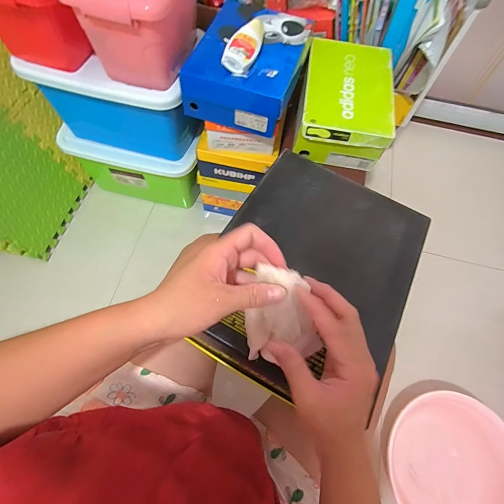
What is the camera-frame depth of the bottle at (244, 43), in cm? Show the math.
Opposite edges: (261, 20), (227, 70)
Actual size across the view ≈ 12.0 cm
Size in the image = sqrt((261 - 227)^2 + (70 - 20)^2) = 60 px
Focal length ≈ 300 px
Depth = focal length * actual size / size in the image = 300 * 12.0 / 60 = 60.0 cm
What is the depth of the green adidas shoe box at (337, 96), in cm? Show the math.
Opposite edges: (360, 44), (340, 167)
Actual size across the view ≈ 29.6 cm
Size in the image = sqrt((360 - 340)^2 + (167 - 44)^2) = 125 px
Depth = focal length * actual size / size in the image = 300 * 29.6 / 125 = 71.0 cm
